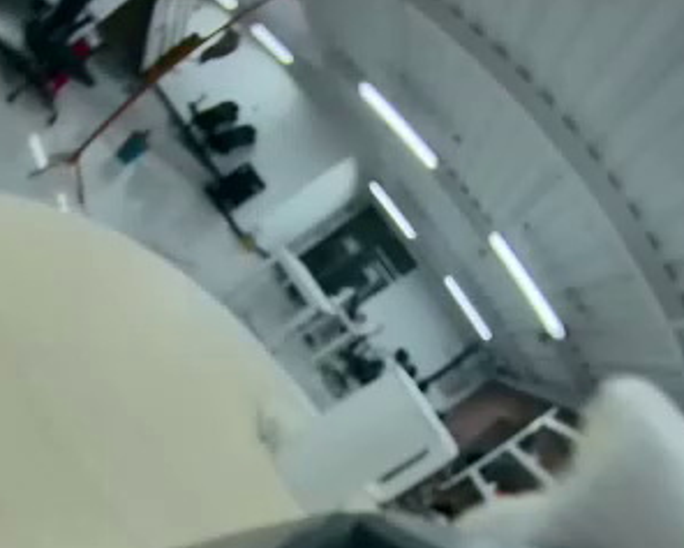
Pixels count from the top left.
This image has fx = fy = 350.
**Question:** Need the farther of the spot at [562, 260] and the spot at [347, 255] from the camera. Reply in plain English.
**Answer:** The more distant is the spot at [347, 255].

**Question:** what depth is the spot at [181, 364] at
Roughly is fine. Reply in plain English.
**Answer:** It's about 0.5 meters away.

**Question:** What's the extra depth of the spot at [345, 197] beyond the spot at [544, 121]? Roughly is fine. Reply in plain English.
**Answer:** Around 2.9 meters deeper.

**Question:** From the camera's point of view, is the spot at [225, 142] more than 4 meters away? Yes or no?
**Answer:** Yes.

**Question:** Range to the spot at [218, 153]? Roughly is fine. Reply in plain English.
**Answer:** The camera is 5.0 meters from the spot at [218, 153].

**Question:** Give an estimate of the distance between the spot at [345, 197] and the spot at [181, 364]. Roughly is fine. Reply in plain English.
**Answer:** ~4.8 meters

